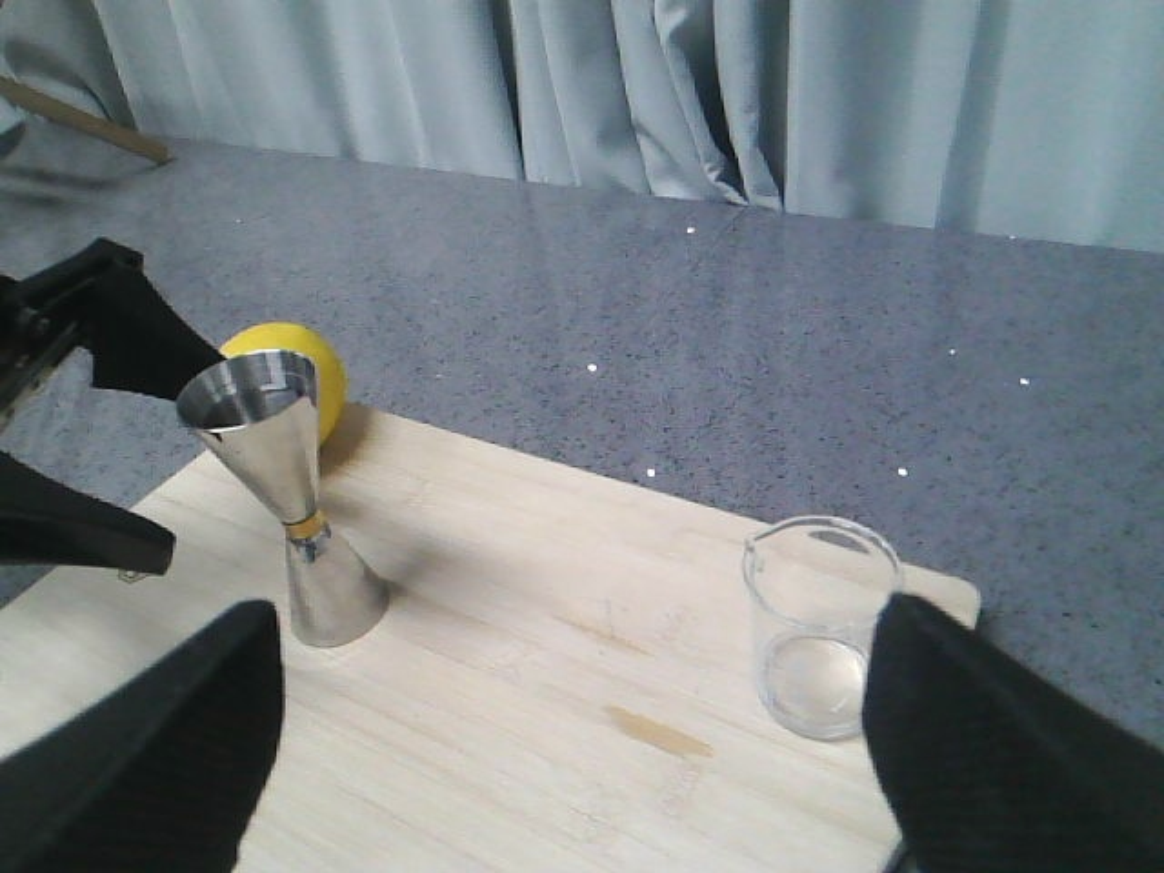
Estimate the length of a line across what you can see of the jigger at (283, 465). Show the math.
Actual size ≈ 12.2 cm
Endpoints: (230, 359), (366, 630)
Size in the image = sqrt((366 - 230)^2 + (630 - 359)^2) = 303 px
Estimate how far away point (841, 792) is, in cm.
28.9
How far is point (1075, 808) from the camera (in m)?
0.074
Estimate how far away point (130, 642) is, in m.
0.374
